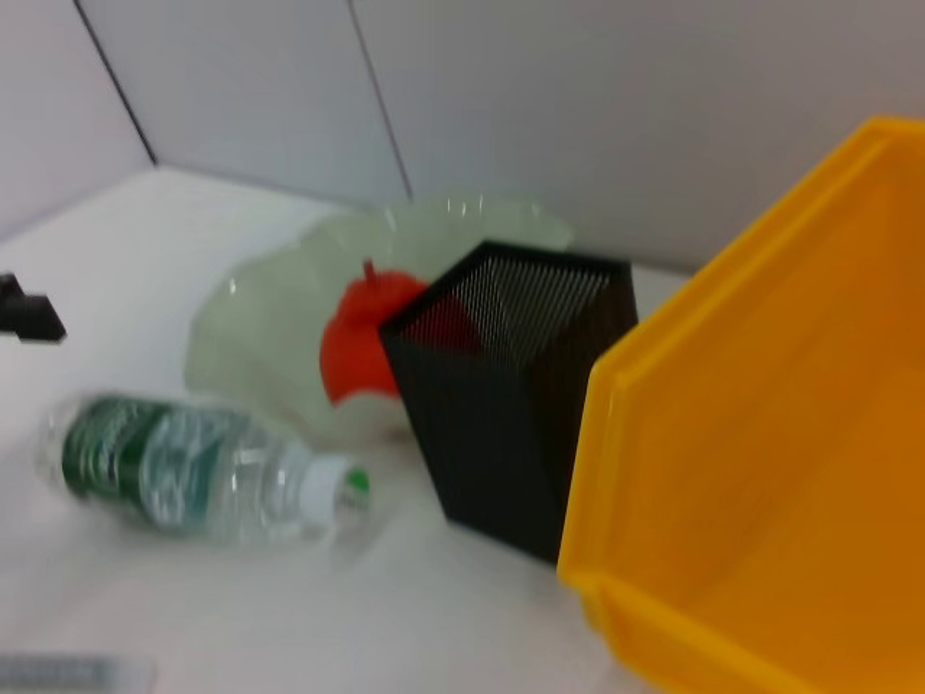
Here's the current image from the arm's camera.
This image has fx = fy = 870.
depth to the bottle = 39.6cm.
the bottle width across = 6.0cm.
